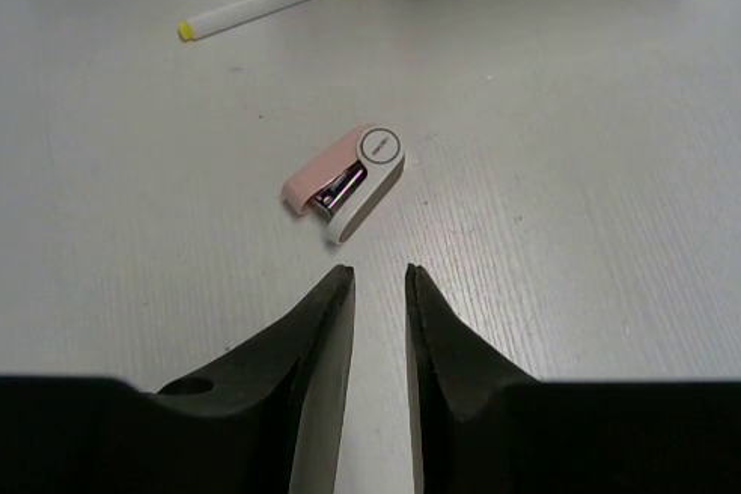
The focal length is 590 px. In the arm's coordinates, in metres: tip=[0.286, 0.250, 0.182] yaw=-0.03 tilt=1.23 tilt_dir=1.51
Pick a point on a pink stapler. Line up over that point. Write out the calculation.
Pink stapler: pixel (345, 182)
Going straight down, the gripper lands at: (365, 354)
Error right in the image ≈ -0.014 m
Error up in the image ≈ 0.086 m
Image right, in the arm's axes = (cos(yaw), sin(yaw)) = (cos(-0.03), sin(-0.03)) = (1.000, -0.030)
Image up, in the arm's axes = (-sin(yaw), cos(yaw)) = (0.030, 1.000)
Move = error right × image right + error up × image up = -0.014 × (1.000, -0.030) + 0.086 × (0.030, 1.000) = (-0.011, 0.086) m
Target = tip + move = (0.286, 0.250) + (-0.011, 0.086) = (0.275, 0.336) m
Length of the move = √((-0.011)² + 0.086²) = 0.087 m
Lined up to begin with (within 0.02 m)? 0.087 ≥ 0.02, so no
